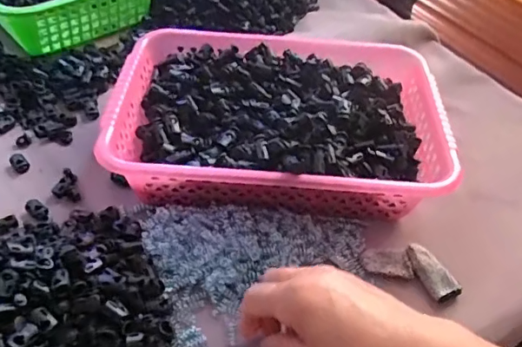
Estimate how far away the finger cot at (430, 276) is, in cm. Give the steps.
Opposite edges: (408, 245), (453, 298)
Physical size ≈ 6.1 cm
Apparent size = √((453 − 408)² + (298 − 245)²) = 70 px
Focal length ≈ 510 px
Distance = focal length × physical size ÷ apparent size = 510 × 6.1 ÷ 70 = 44.4 cm
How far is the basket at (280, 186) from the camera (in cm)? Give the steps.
Opposite edges: (100, 114), (456, 140)
Physical size ≈ 36.0 cm
Apparent size = √((456 − 100)² + (140 − 114)²) = 357 px
Distance = focal length × physical size ÷ apparent size = 510 × 36.0 ÷ 357 = 51.4 cm
